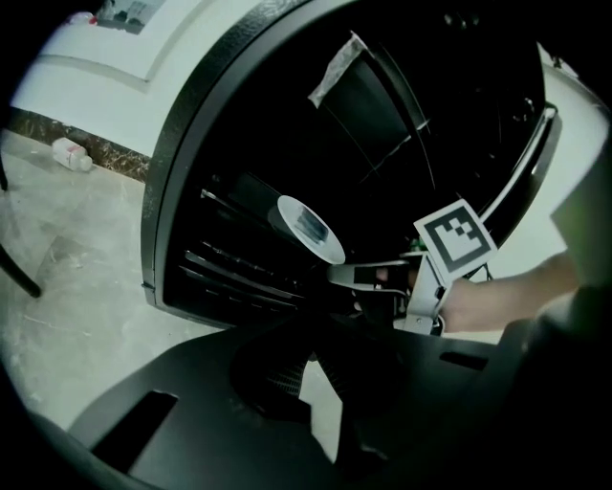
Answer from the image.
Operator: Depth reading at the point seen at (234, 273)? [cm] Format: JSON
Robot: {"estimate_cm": 20.9}
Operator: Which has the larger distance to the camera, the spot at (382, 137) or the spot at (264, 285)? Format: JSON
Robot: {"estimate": "spot at (382, 137)"}
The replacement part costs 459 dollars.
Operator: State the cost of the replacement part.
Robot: 459 dollars
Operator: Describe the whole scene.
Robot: A fisheye camera looks past dark gripper parts towards a big black object with a curved-looking frame, where a pale oval item and a black-and-white square marker stand out. A bare arm reaches in from the right. On the left, a small whitish bottle lies on a pale floor near a wall with a dark baseboard.
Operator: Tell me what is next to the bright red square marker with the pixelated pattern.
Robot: The square marker is actually black and white, and a person's arm is next to it.
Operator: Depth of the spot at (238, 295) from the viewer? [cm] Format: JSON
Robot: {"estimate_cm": 26.5}
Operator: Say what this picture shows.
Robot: A wide-angle view shows a gripper and a person's arm in front of a large, dark, open-looking object with a black frame.
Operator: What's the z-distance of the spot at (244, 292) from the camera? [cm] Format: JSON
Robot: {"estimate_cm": 26.5}
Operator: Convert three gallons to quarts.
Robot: 12 quarts
